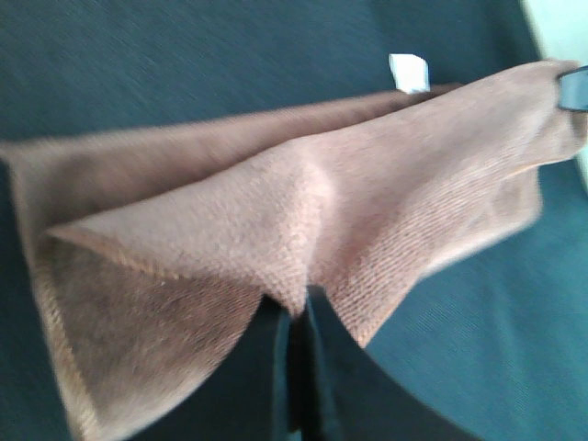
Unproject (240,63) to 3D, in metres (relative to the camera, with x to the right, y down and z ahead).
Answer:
(-0.029, -0.076, 0.253)

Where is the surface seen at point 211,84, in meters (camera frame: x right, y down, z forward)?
(-0.042, -0.061, 0.240)

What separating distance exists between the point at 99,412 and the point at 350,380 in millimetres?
124

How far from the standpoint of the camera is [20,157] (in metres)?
0.180

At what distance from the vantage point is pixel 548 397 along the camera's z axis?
0.351m

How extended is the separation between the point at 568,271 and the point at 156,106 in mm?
380

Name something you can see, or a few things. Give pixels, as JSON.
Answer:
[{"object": "cloth", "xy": [386, 184]}]

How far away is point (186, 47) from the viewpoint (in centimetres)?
23.7

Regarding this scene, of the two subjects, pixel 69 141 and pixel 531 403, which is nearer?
pixel 69 141

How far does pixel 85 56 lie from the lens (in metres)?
0.208

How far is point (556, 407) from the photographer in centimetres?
35.5

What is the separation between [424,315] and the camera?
293 millimetres

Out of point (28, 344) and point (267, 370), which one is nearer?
point (267, 370)

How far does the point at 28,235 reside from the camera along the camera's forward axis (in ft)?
0.568

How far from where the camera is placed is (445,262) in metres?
0.311

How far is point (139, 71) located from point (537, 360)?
348 mm

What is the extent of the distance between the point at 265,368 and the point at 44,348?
0.437ft

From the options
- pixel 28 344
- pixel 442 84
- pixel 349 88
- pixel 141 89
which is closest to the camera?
pixel 28 344
